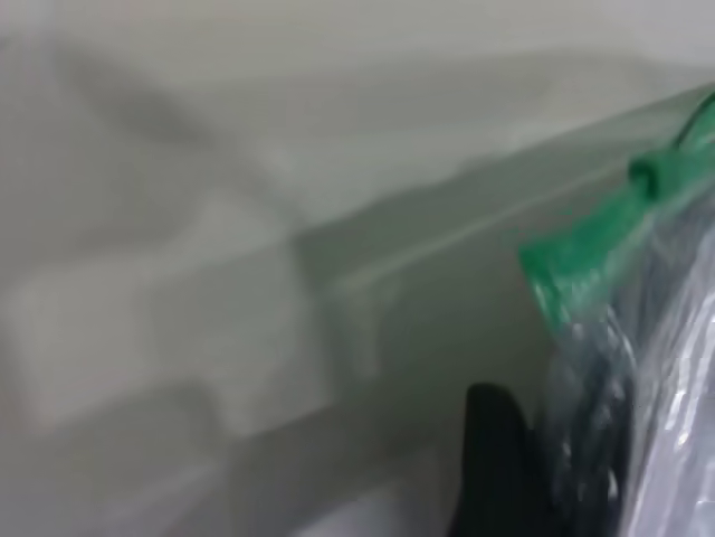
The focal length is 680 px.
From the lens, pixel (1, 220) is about 0.10 metres away.
